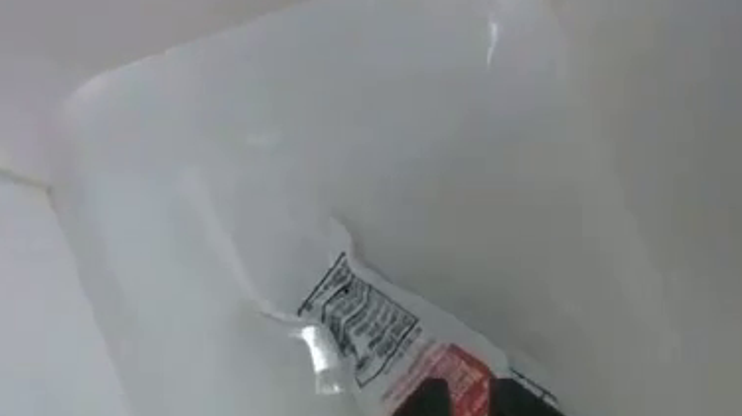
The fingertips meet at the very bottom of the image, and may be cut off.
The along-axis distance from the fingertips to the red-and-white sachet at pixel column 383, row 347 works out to 0.04 metres.
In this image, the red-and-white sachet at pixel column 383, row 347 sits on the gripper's left.
